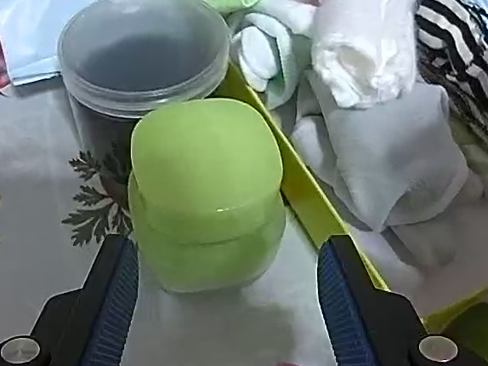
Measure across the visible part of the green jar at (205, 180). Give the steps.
True size ≈ 6.9 cm
Endpoints: (200, 98), (212, 291)
Apparent size = √((212 − 200)² + (291 − 98)²) = 193 px
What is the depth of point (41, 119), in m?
0.25
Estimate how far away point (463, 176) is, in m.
0.18
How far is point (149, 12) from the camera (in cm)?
22.3
